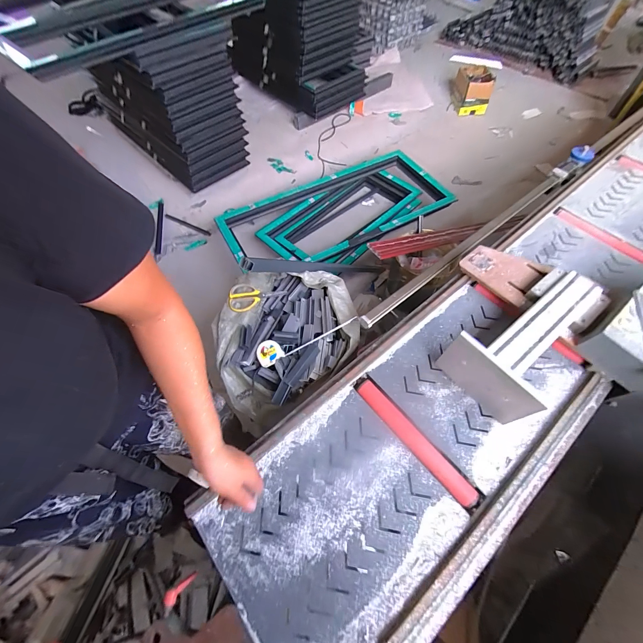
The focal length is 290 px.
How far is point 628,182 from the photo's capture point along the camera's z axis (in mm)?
1026

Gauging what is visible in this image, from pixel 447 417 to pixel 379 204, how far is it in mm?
1730

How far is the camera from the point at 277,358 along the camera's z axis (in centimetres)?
77.9

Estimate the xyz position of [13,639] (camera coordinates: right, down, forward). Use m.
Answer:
(-0.982, 1.015, 0.932)

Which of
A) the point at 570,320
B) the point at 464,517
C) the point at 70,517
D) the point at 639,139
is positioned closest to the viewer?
the point at 70,517

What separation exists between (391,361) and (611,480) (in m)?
1.05

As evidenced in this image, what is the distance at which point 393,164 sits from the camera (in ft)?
6.50

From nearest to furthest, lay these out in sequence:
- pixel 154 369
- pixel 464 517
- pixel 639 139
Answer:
pixel 154 369 < pixel 464 517 < pixel 639 139

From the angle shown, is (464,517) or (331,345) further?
(331,345)

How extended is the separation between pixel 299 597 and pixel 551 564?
1.05 m

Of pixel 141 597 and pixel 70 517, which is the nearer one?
pixel 70 517

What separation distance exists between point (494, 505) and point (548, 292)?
1.630ft

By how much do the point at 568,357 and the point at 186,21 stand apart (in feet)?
8.58

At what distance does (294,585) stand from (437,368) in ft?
1.67

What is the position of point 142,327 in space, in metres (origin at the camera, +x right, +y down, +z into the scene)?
(-0.221, 0.007, 0.360)

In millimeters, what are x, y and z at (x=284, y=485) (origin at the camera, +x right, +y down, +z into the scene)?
(-73, 324, 580)

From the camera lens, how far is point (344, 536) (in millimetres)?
540

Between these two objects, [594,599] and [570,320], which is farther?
[594,599]

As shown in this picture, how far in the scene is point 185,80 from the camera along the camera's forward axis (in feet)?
5.67

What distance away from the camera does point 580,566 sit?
0.94m

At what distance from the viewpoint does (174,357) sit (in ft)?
1.25

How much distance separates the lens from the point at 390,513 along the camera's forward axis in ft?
1.83

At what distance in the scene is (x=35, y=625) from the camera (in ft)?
3.13
